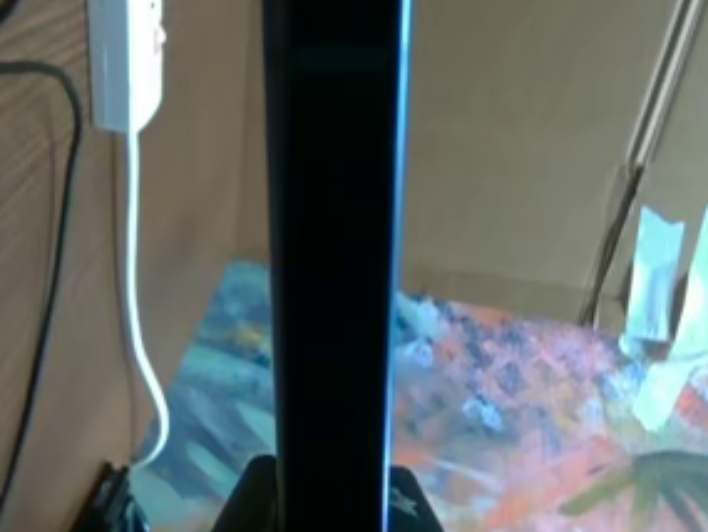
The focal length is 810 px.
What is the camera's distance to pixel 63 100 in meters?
0.422

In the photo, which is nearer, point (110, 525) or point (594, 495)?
point (110, 525)

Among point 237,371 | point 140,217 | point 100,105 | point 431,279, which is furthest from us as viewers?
point 237,371

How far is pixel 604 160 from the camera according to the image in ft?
2.884

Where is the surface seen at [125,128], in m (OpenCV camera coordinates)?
(-0.135, -0.082, 0.472)

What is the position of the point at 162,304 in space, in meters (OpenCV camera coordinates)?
(-0.164, 0.032, 0.696)

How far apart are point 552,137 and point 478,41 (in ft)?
0.447

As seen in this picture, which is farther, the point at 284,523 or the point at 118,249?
the point at 118,249

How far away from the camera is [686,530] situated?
45.96 inches

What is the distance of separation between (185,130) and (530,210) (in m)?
0.433

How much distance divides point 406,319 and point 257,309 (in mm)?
194

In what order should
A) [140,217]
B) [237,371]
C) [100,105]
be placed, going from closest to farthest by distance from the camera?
[100,105]
[140,217]
[237,371]

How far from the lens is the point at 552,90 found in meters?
0.844

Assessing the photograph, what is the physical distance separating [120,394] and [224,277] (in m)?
0.404

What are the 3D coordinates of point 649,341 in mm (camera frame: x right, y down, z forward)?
(363, 92, 1004)

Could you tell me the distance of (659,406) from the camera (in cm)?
105.7

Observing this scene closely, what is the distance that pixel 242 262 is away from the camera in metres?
1.008

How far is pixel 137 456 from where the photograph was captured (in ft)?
2.295

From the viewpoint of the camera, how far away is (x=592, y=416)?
3.550ft

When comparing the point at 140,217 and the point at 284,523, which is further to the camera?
the point at 140,217

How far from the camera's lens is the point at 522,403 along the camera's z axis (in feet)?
3.577

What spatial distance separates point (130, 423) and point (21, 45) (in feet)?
1.256

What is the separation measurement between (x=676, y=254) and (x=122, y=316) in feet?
2.092
